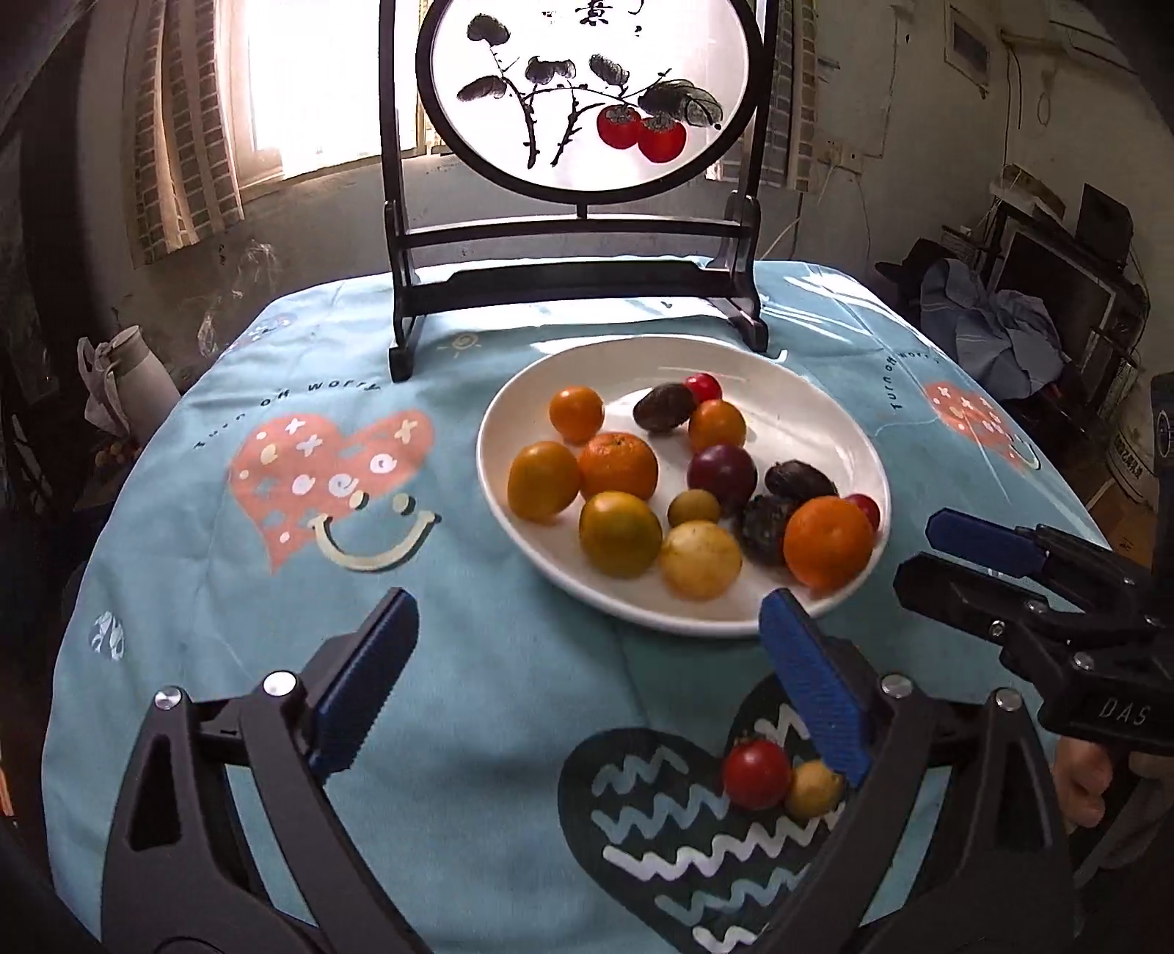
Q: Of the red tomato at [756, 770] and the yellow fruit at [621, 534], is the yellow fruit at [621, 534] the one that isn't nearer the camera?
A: Yes.
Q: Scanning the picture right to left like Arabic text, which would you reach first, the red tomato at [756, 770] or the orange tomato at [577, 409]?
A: The red tomato.
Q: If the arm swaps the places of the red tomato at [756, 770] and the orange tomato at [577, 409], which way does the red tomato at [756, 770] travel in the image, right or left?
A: Left.
